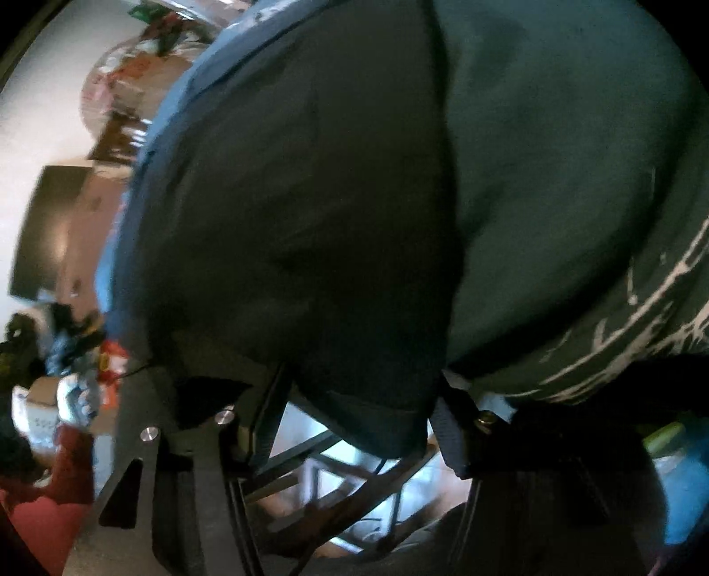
depth at pixel (538, 492):
1.7 inches
camera-to-pixel (308, 129) distance:
4.3 inches
farther target (pixel (193, 189), pixel (449, 253)):
pixel (193, 189)
pixel (365, 476) observed depth:
16.9 inches
camera range to pixel (378, 305):
3.7 inches
range to pixel (417, 301):
3.4 inches
